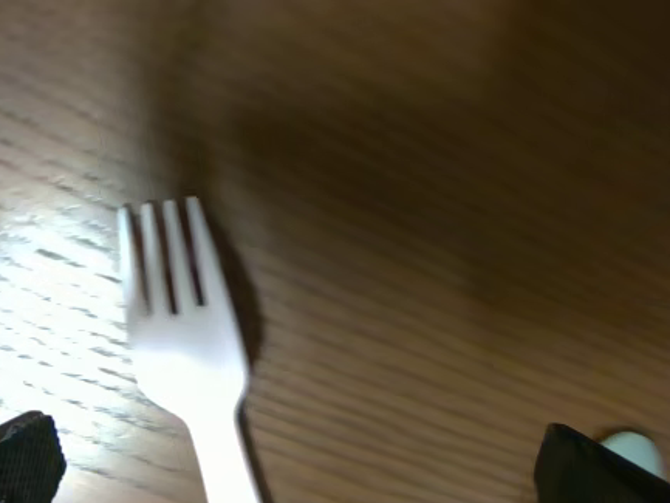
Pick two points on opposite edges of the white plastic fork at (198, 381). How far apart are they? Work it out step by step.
Real span ~ 2.6 cm
Edges: (142, 392), (249, 372)
Span in pixels = sqrt((249 - 142)**2 + (392 - 372)**2) = 109 px
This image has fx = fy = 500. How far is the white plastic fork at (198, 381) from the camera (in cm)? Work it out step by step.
Depth = focal length * real span / span in pixels = 500 * 2.6 / 109 = 11.9 cm
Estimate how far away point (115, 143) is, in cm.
10.8
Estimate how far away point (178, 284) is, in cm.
11.6
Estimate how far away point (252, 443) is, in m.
0.14
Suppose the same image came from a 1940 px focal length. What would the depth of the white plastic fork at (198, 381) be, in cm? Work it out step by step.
Depth = focal length * real span / span in pixels = 1940 * 2.6 / 109 = 46.3 cm
